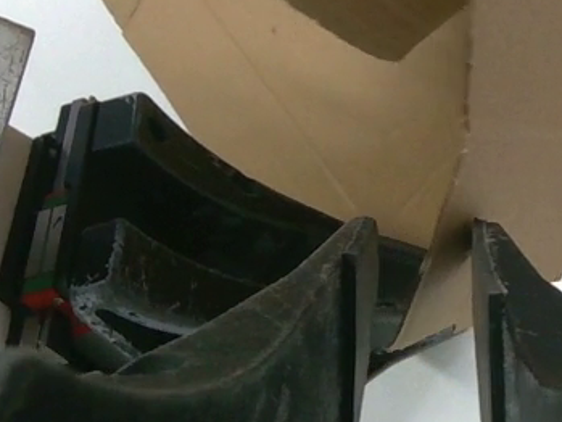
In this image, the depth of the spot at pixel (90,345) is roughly 7 inches.
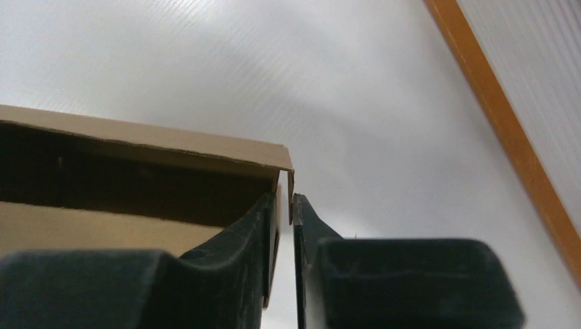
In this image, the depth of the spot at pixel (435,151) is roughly 11 inches.
